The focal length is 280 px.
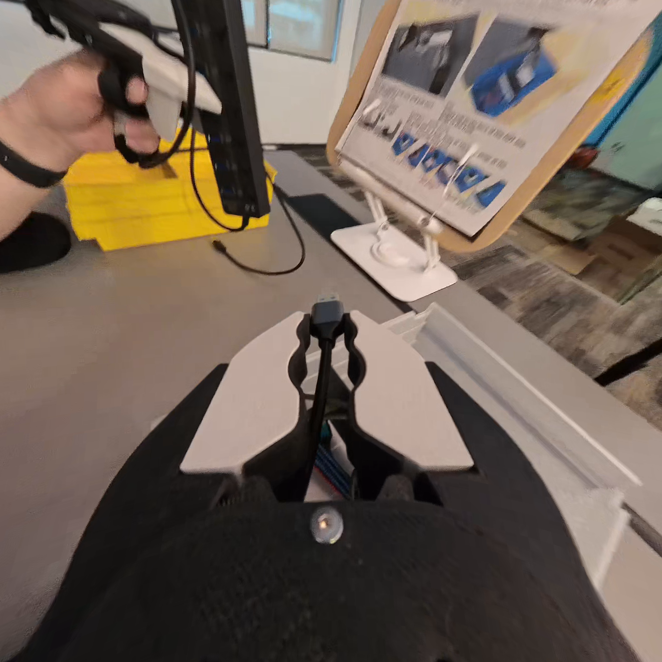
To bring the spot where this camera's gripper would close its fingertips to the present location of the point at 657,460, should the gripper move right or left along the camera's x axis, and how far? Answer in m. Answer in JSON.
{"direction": "right", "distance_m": 0.407}

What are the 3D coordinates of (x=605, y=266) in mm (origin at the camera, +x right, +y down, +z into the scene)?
(2445, -576, 2476)

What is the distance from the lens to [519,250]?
236.3 centimetres

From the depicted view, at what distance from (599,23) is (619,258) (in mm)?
3214

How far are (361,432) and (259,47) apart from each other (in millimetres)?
3430

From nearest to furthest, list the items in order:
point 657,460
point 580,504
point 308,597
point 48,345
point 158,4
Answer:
point 308,597, point 580,504, point 48,345, point 657,460, point 158,4

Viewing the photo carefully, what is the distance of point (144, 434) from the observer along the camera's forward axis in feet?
0.861

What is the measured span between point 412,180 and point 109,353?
42.8 centimetres

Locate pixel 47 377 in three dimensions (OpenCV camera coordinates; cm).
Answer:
(-28.7, 4.7, 28.1)

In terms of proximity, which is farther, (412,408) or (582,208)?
(582,208)

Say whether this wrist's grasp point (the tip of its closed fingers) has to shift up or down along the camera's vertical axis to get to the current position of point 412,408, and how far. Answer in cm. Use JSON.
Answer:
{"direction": "down", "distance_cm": 2.8}

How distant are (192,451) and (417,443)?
0.180ft

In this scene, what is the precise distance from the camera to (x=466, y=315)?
1.540 ft

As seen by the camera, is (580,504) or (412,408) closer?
(412,408)

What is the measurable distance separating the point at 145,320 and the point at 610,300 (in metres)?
2.894

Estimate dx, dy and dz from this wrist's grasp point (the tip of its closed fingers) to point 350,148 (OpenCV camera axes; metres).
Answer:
(0.033, -0.282, 0.293)

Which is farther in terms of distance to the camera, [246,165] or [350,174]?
[350,174]

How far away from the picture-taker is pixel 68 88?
9.00 inches

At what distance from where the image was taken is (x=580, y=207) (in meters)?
3.614

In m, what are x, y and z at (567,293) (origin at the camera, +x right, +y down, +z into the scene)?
(1.723, -0.275, 2.024)

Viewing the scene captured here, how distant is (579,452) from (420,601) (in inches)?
10.94

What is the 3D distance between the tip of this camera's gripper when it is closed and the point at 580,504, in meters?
0.260

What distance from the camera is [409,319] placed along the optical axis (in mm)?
289

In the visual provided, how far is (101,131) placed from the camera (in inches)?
10.66

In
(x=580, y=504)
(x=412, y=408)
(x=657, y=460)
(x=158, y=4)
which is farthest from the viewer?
(x=158, y=4)

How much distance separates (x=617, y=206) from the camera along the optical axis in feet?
13.020

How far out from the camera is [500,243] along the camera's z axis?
240.8 centimetres
